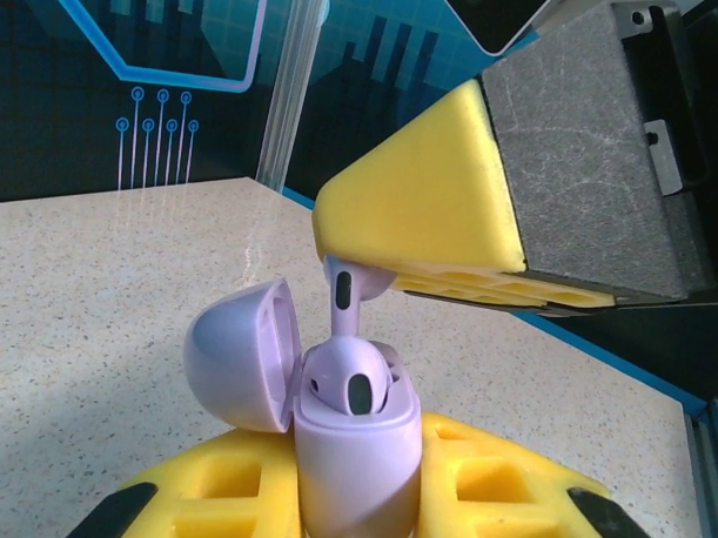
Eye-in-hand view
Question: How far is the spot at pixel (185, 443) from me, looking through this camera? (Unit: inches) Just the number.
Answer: 11.5

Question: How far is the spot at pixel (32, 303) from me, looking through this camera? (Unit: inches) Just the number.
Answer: 14.3

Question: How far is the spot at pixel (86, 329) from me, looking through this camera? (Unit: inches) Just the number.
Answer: 14.0

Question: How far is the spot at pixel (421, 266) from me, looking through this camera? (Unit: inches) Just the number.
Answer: 3.5

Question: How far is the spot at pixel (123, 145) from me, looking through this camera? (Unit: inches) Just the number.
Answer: 22.8

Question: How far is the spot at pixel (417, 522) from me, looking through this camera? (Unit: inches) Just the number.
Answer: 2.8

